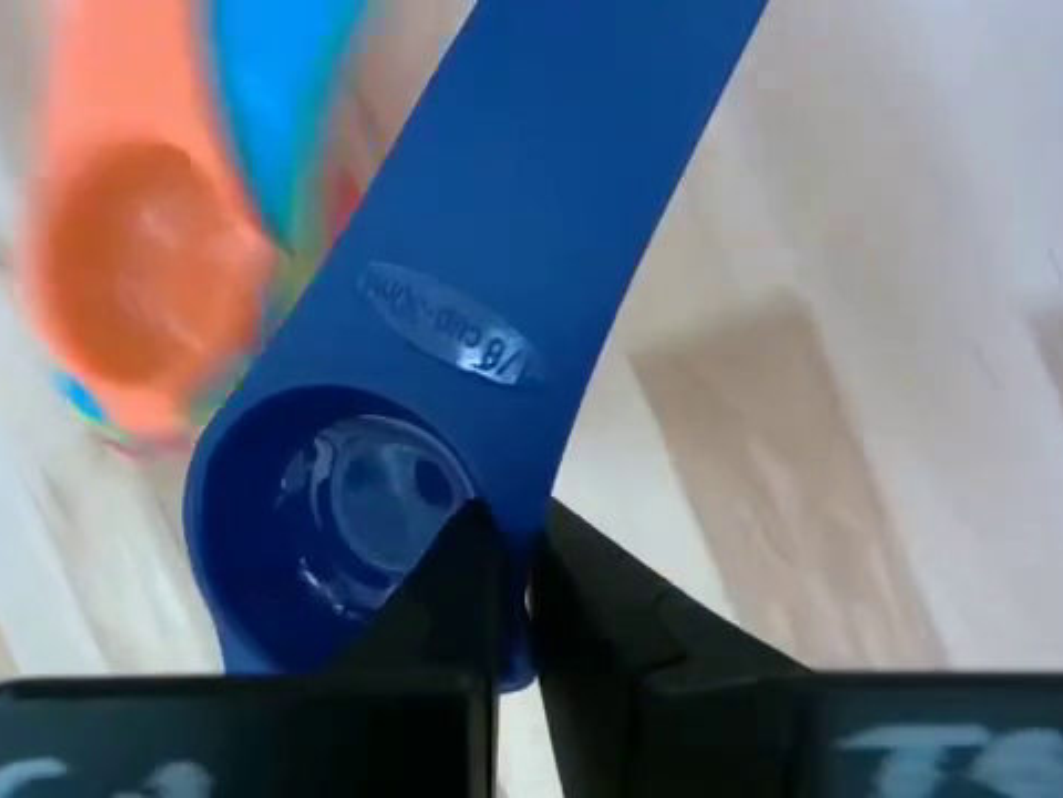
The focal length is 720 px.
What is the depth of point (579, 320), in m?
0.097
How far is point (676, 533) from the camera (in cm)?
20.0
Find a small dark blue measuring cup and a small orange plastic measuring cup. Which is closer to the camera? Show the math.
Small dark blue measuring cup: at (397, 417), depth: about 10.8 cm
Small orange plastic measuring cup: at (151, 253), depth: about 16.2 cm
Depths: 10.8 < 16.2
Answer: small dark blue measuring cup
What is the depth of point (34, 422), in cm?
26.0
